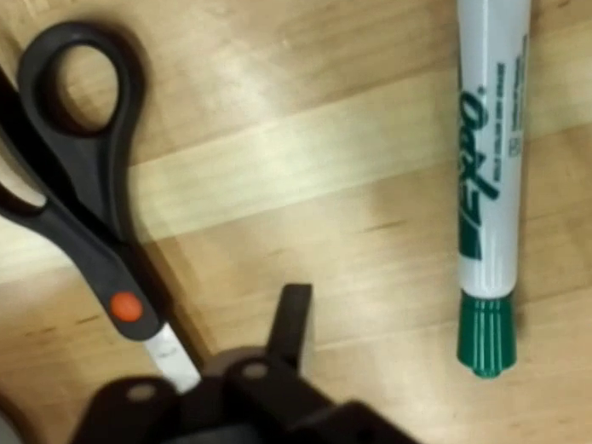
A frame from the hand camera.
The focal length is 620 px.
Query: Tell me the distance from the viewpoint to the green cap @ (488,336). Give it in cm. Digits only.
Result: 18.0
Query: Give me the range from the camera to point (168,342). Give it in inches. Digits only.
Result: 8.9
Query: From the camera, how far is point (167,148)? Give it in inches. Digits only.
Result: 8.3
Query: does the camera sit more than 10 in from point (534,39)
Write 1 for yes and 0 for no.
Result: 0
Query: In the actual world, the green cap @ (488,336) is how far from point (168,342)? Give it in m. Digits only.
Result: 0.112
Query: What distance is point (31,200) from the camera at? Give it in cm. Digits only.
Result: 23.1
